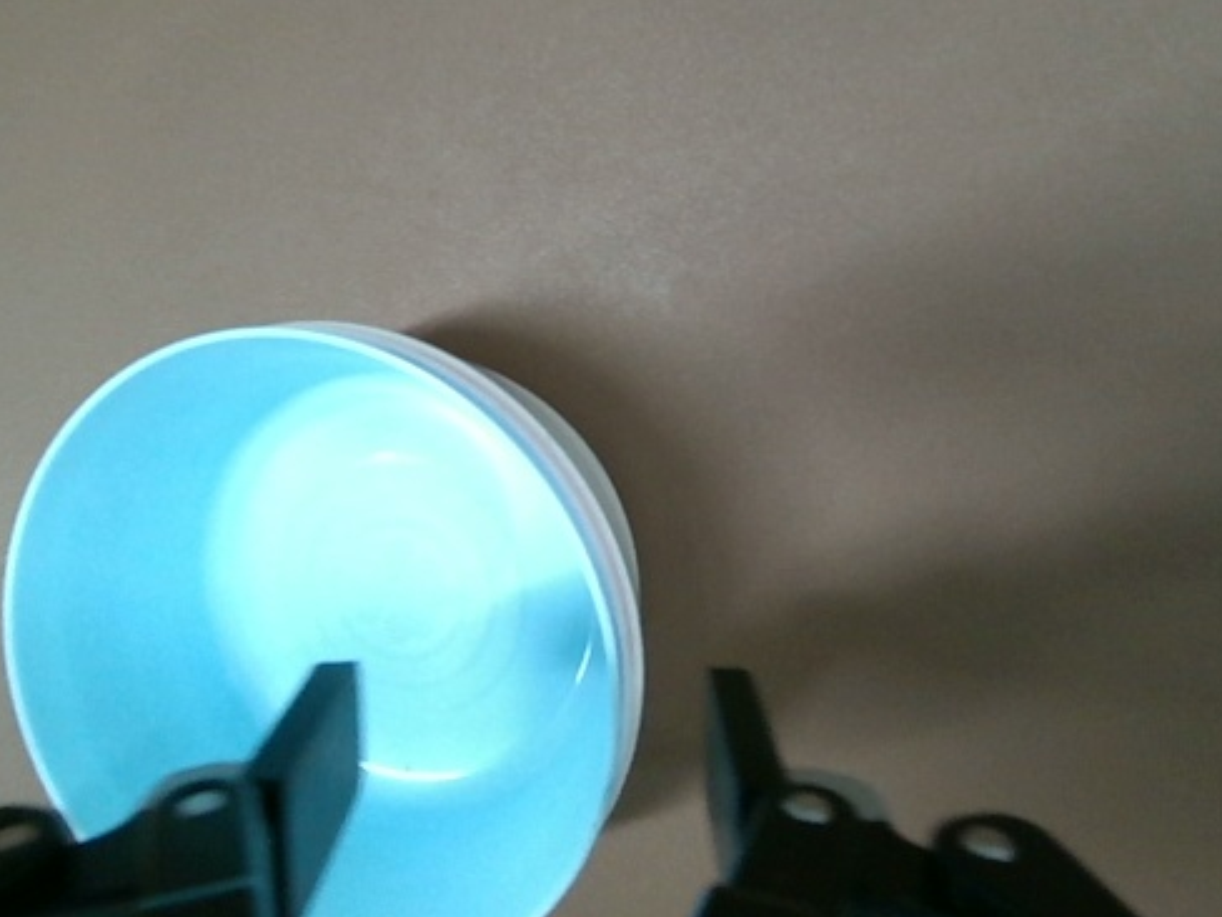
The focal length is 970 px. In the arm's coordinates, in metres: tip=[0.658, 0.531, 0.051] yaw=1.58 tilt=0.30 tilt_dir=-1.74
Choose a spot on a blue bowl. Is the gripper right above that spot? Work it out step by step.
Blue bowl: at (299, 612)
Going straight down, the gripper lands at: (596, 646)
Gap right in the image ≈ -0.067 m
Gap up in the image ≈ 0.003 m
Image right, in the arm's axes = (cos(yaw), sin(yaw)) = (cos(1.58), sin(1.58)) = (-0.009, 1.000)
Image up, in the arm's axes = (-sin(yaw), cos(yaw)) = (-1.000, -0.009)
Move = gap right · image right + gap up · image up = -0.067 · (-0.009, 1.000) + 0.003 · (-1.000, -0.009) = (-0.002, -0.067) m
Target = tip + move = (0.658, 0.531) + (-0.002, -0.067) = (0.656, 0.464) m
Length of the move = √((-0.002)² + (-0.067)²) = 0.067 m
Lined up (within 0.02 m)? 0.067 ≥ 0.02, so no
